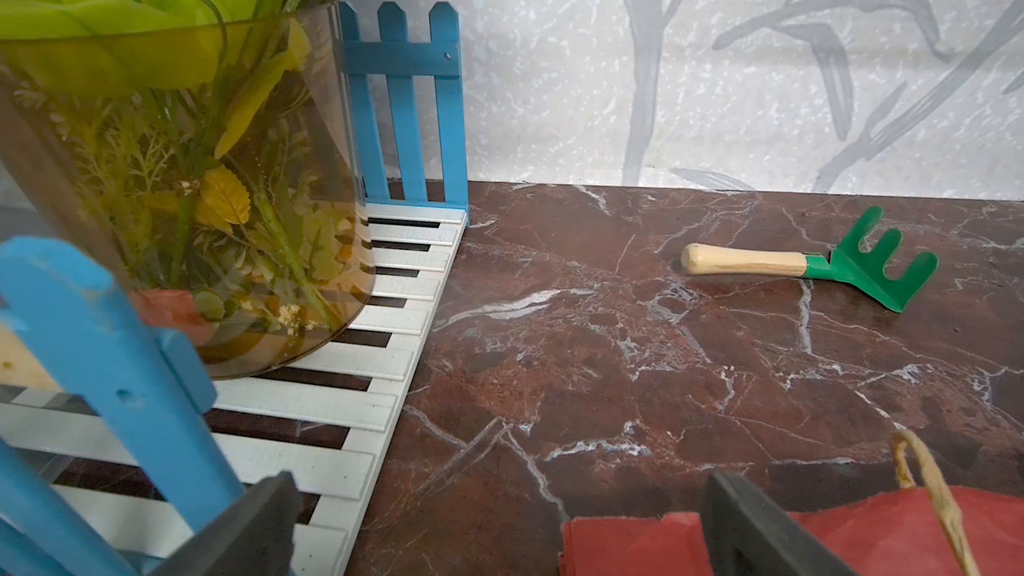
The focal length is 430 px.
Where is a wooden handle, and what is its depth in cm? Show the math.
Location: (706, 258)
Opposite edges: (681, 258), (806, 261)
Size in the image = sqrt((806 - 681)**2 + (261 - 258)**2) = 125 px
Actual size ~ 9.4 cm
Depth = focal length * actual size / size in the image = 430 * 9.4 / 125 = 32.3 cm
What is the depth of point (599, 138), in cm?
46.5
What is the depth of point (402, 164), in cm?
37.0
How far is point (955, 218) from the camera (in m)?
0.40
